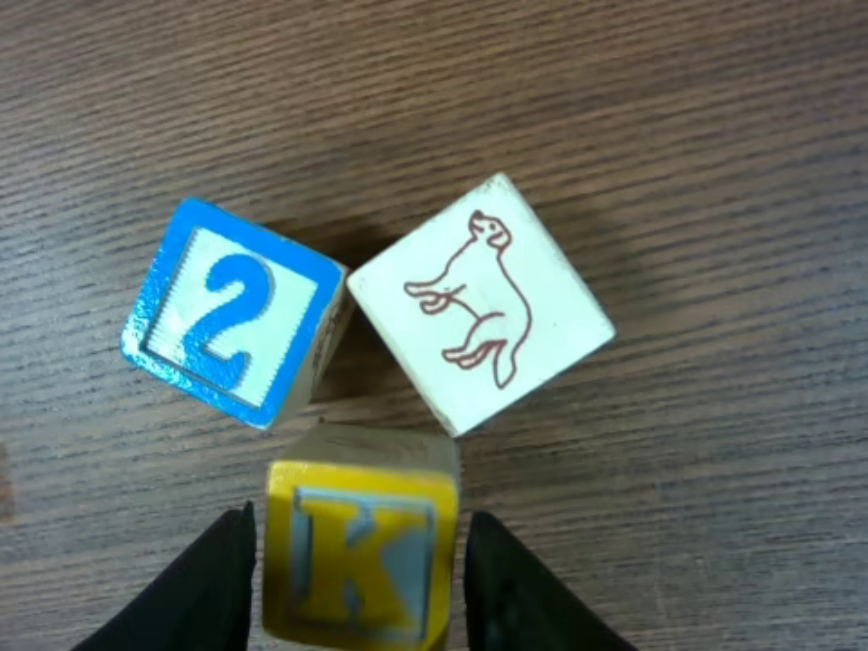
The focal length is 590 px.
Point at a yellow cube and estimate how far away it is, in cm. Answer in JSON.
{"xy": [362, 481], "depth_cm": 8.7}
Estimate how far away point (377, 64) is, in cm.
12.0
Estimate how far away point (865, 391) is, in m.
0.107
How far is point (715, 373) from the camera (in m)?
0.111
